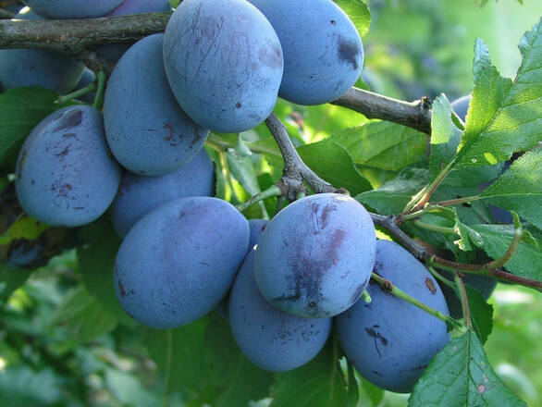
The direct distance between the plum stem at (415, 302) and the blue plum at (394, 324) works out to 10 mm.
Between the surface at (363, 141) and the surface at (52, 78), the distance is 122 mm.
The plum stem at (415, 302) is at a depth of 262 mm.
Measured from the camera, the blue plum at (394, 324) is 266 mm away.
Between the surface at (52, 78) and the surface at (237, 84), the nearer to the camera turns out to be the surface at (237, 84).
